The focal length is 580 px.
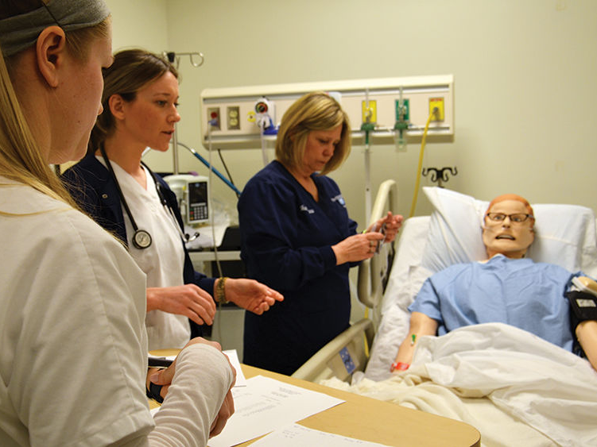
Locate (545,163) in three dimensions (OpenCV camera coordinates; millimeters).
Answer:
(1503, -368, 3584)

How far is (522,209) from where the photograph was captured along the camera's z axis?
2889 mm

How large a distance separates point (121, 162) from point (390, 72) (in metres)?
2.52

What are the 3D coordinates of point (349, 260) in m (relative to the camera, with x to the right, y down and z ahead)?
(0.20, 0.15, 2.27)

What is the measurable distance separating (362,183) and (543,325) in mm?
1758

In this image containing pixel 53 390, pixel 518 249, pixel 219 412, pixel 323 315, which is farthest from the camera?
pixel 518 249

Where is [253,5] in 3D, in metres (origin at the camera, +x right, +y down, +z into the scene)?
(-0.30, -1.46, 3.85)

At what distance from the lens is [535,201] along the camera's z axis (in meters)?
3.63

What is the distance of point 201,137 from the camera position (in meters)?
3.75

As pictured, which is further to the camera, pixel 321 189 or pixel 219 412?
pixel 321 189

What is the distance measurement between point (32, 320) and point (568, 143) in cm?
360

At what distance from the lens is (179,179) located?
3.06 meters

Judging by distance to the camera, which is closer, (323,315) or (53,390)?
(53,390)

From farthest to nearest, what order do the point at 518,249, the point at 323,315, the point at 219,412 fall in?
the point at 518,249, the point at 323,315, the point at 219,412

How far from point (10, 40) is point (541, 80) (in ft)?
11.4

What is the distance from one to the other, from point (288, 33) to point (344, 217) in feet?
6.04

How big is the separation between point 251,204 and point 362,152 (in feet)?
5.96

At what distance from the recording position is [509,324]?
237cm

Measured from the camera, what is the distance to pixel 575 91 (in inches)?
138

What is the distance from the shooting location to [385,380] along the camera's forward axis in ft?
6.79

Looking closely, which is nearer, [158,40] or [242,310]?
[242,310]

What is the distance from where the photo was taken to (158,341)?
1541 mm

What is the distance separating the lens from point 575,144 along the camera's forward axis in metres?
3.53
